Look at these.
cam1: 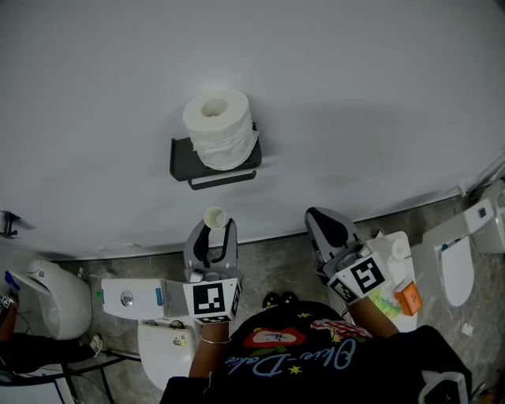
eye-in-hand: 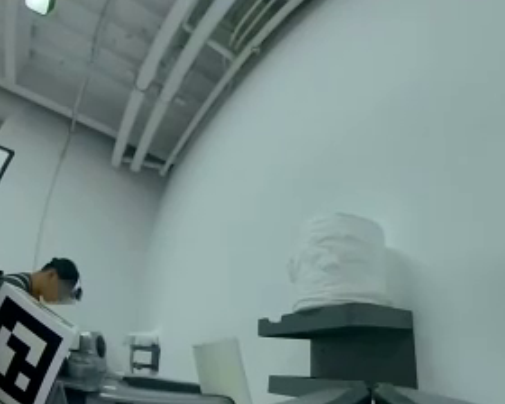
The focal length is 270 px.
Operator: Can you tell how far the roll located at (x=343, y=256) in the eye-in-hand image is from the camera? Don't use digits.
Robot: Twenty-five centimetres
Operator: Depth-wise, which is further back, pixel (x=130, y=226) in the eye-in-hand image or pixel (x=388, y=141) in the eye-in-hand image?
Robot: Pixel (x=130, y=226) in the eye-in-hand image
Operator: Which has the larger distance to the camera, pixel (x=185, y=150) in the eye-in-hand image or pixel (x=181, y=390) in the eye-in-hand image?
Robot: Pixel (x=185, y=150) in the eye-in-hand image
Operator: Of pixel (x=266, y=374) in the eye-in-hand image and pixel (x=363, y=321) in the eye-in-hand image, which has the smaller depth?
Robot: Pixel (x=363, y=321) in the eye-in-hand image
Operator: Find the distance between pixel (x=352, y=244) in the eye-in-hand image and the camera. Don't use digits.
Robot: Twenty-five centimetres
